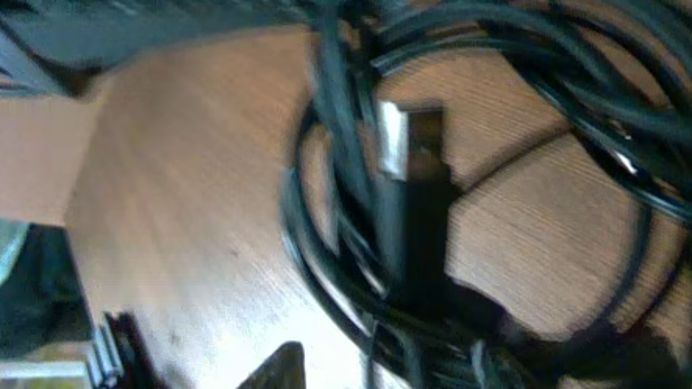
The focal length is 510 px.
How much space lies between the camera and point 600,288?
175mm

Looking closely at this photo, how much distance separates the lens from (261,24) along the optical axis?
0.108 metres

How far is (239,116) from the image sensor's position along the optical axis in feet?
1.407

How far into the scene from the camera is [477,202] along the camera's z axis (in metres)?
0.225

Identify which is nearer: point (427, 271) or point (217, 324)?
point (427, 271)

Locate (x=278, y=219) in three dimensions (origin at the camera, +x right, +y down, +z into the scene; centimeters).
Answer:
(-4.4, 1.7, 34.8)

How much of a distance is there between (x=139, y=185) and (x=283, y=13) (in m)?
0.517

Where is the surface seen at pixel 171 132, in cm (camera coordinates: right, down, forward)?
(-17.8, -6.5, 54.0)

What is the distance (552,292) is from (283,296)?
0.181 meters

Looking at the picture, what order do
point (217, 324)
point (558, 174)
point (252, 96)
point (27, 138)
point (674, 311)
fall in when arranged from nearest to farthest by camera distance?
point (674, 311) < point (558, 174) < point (217, 324) < point (252, 96) < point (27, 138)

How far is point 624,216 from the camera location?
0.569ft

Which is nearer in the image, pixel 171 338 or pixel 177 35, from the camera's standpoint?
pixel 177 35

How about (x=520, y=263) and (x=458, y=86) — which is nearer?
(x=520, y=263)

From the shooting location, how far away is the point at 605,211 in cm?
17.9

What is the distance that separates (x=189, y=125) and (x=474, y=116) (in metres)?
0.344

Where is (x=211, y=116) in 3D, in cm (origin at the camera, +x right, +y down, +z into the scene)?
(-12.0, -7.1, 47.4)

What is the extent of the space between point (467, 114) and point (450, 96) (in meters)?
0.017

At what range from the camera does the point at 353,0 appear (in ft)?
0.335

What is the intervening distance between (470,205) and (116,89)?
0.661m

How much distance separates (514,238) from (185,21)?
154mm

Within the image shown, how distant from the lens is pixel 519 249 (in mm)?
203

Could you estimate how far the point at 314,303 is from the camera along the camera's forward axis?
0.978ft

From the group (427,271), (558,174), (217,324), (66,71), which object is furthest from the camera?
(217,324)
